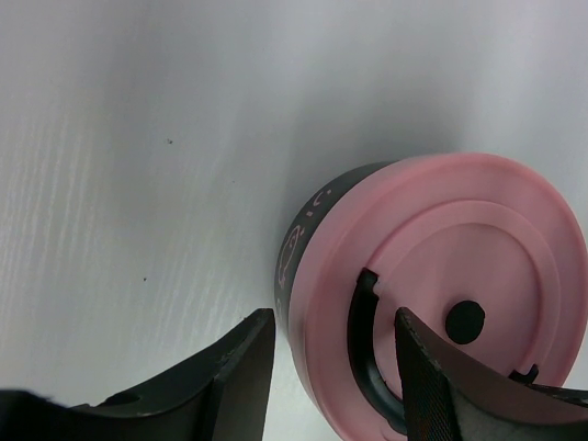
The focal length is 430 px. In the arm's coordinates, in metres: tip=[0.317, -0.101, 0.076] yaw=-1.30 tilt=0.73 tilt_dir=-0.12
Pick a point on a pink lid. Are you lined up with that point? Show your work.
Pink lid: at (455, 227)
Going straight down, the gripper lands at: (330, 319)
Offset right in the image ≈ 0.043 m
Offset up in the image ≈ 0.032 m
Image right, in the arm's axes = (cos(yaw), sin(yaw)) = (cos(-1.30), sin(-1.30)) = (0.267, -0.964)
Image up, in the arm's axes = (-sin(yaw), cos(yaw)) = (0.964, 0.267)
Move = offset right * image right + offset up * image up = 0.043 * (0.267, -0.964) + 0.032 * (0.964, 0.267) = (0.042, -0.033) m
New position = tip + move = (0.317, -0.101) + (0.042, -0.033) = (0.359, -0.134) m
Distance to move = sqrt(0.042^2 + (-0.033)^2) = 0.053 m
Lined up (within 0.02 m)? 0.053 >= 0.02, so no
